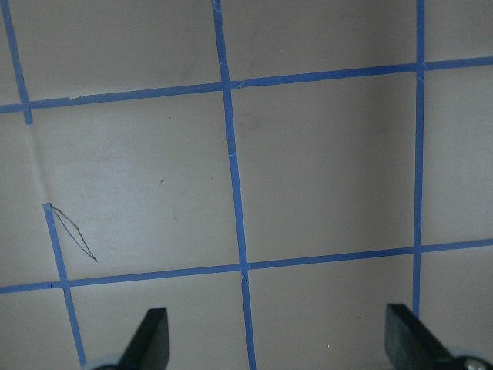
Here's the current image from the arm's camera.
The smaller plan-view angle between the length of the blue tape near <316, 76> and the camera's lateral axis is 6°.
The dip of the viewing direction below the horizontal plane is 77°.
